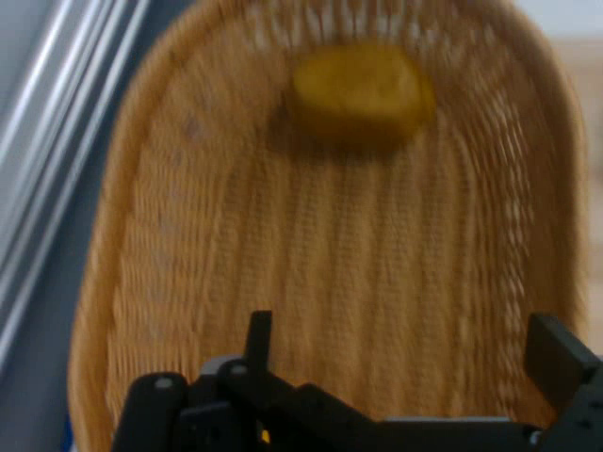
Give me the width of the orange-yellow pepper at pixel (360, 91), please. Reply in plain English.
Answer:
Somewhere near 3.4 in.
Looking at this photo, what's the depth of the orange-yellow pepper at pixel (360, 91)? Reply in plain English.
Answer:
It's 13.5 in away.
